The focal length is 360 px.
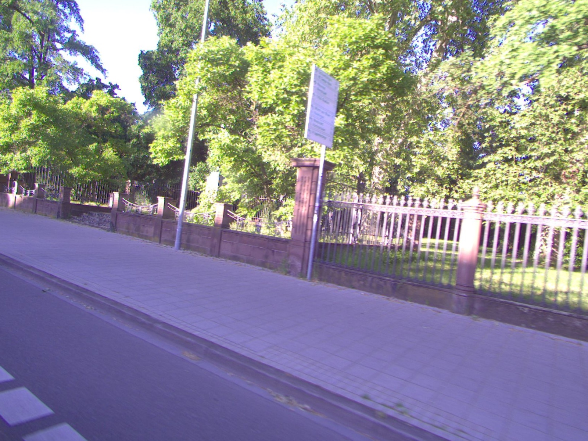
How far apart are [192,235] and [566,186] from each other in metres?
20.2

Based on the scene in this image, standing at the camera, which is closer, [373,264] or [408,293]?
[408,293]

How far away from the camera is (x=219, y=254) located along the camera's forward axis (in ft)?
35.0

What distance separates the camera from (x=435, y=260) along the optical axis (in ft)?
53.3

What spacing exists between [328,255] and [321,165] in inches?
80.2

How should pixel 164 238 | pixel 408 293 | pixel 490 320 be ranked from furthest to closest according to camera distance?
pixel 164 238 > pixel 408 293 > pixel 490 320

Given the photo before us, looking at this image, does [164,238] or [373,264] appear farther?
[164,238]

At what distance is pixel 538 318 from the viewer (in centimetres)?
577

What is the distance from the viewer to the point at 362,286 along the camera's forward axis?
7.79 m

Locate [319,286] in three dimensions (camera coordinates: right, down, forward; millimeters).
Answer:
(571, 1386, 7867)

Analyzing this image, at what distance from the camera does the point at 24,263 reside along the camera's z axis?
7375 mm

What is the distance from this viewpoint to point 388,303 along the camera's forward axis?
6864 mm

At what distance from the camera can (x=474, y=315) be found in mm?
6353

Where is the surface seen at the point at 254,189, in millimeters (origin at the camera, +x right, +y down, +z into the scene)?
(-1486, -1134, 14028)

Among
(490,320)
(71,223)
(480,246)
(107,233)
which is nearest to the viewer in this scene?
(490,320)

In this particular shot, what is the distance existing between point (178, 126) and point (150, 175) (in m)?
33.8

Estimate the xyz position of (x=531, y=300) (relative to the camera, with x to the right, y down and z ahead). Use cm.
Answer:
(414, 135, 603)

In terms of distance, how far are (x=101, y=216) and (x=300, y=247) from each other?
493 inches

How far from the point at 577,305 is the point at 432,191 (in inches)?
611

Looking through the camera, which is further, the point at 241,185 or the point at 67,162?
the point at 67,162

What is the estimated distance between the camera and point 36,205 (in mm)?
19222

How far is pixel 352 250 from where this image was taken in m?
9.48

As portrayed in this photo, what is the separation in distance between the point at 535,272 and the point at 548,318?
11.0m
